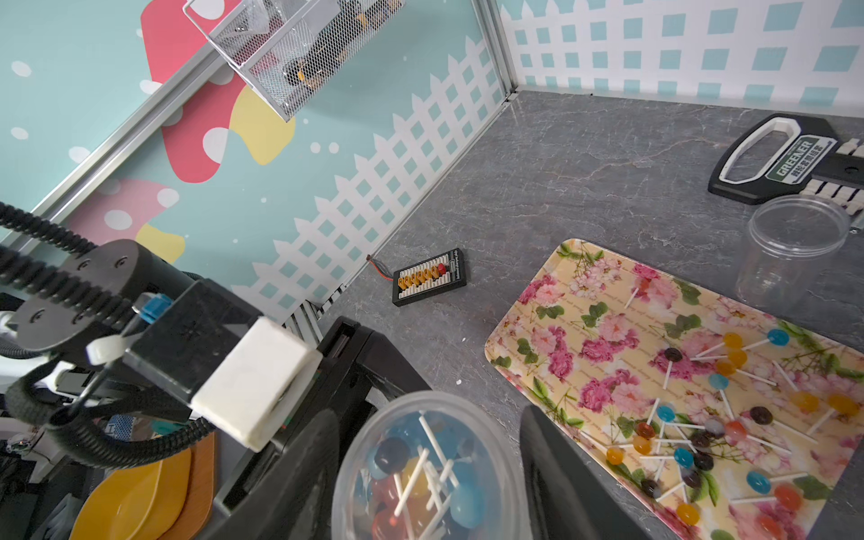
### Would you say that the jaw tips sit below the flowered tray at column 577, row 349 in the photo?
yes

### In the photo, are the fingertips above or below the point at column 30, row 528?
above

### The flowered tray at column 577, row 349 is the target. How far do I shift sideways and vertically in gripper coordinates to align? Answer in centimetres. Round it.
19 cm right, 17 cm down

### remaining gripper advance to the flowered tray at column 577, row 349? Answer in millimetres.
233 mm

